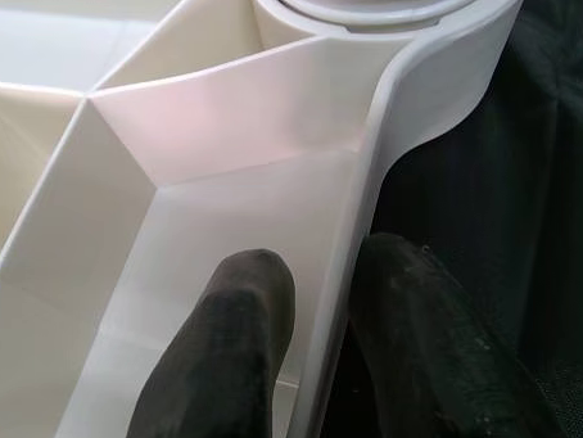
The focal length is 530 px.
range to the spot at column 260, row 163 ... 14.3 centimeters
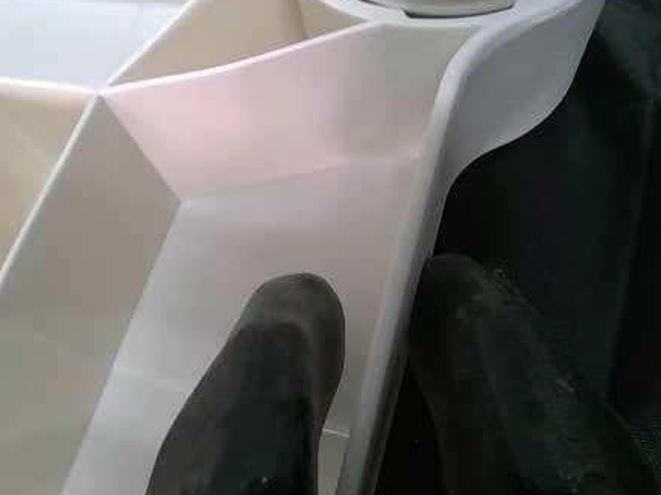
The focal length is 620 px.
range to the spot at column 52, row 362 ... 11.6 centimeters
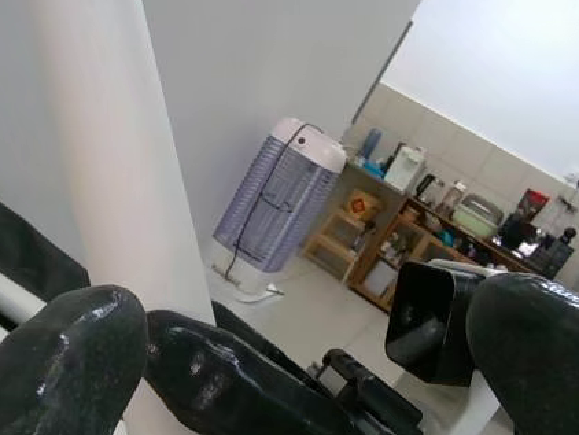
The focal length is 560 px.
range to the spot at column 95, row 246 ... 18.6 centimeters
